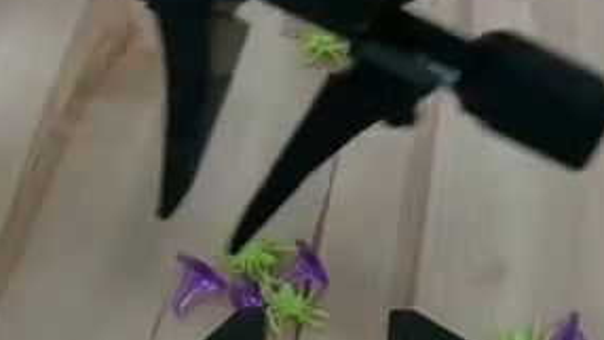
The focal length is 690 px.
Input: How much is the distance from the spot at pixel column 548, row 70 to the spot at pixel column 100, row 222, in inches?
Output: about 7.3 in
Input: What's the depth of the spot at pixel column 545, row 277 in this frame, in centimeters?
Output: about 29.7 cm
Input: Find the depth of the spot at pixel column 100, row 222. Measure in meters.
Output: about 0.286 m
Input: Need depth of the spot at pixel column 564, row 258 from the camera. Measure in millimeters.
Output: about 303 mm
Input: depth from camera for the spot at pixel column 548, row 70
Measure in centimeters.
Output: about 19.1 cm
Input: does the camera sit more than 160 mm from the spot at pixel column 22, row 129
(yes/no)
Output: yes
